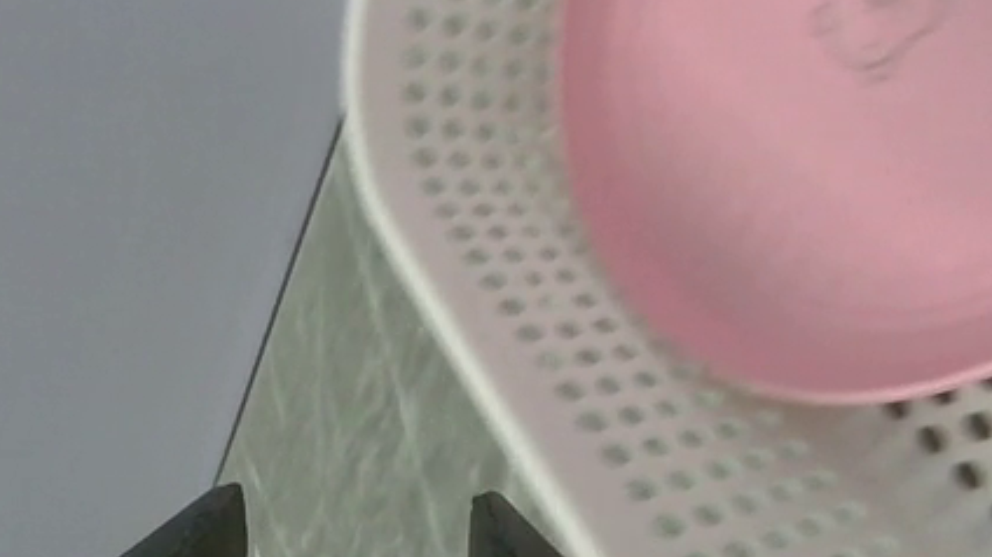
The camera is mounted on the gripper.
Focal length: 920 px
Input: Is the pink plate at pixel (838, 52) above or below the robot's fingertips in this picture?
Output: The pink plate at pixel (838, 52) appears above the robot's fingertips in the picture.
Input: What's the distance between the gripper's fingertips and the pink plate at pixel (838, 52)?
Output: About 7.4 inches straight-line.
